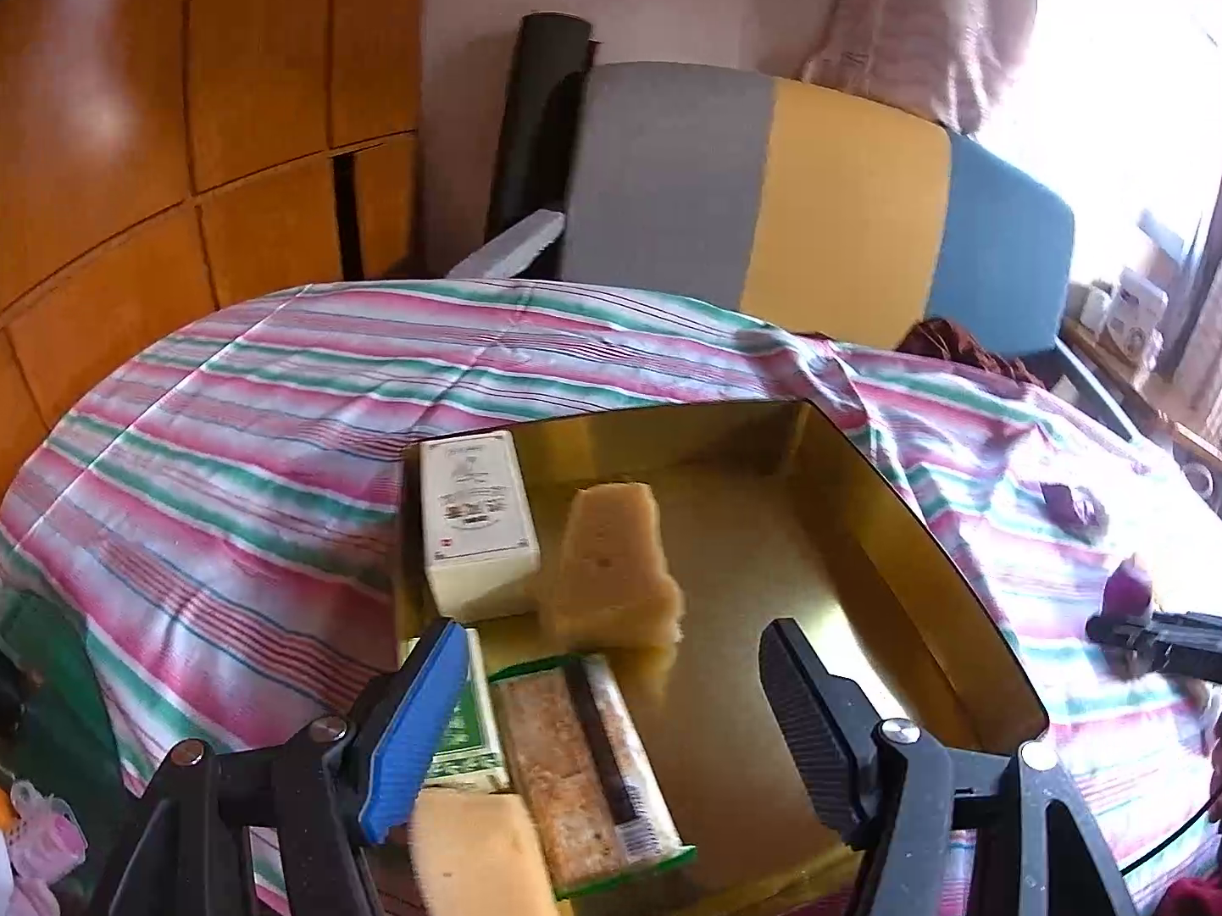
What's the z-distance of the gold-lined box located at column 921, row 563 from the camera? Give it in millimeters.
263 mm.

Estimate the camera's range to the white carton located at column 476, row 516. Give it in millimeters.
248 mm.

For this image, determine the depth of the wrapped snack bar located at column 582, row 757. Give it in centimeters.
18.7 cm.

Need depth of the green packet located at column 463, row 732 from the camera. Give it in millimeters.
184 mm.

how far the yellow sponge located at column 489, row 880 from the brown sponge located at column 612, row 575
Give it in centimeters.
13.8 cm.

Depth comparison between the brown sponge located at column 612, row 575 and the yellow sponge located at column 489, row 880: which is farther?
The brown sponge.

